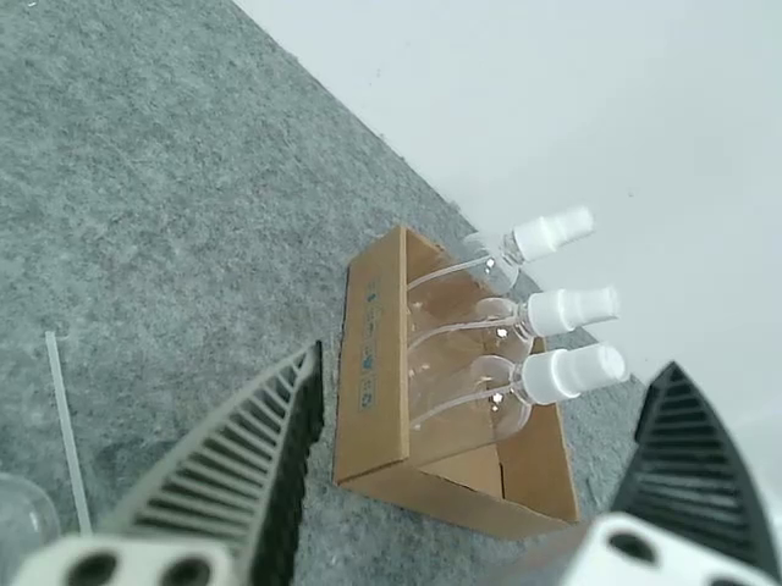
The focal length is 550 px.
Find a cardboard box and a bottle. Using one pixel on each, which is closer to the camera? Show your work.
Cardboard box: at (508, 488), depth ≈ 33.1 cm
Bottle: at (479, 405), depth ≈ 26.2 cm
Comparison: 26.2 < 33.1
Closer: bottle
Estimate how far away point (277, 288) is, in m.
0.283
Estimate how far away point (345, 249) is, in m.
0.333
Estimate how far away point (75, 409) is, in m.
0.197
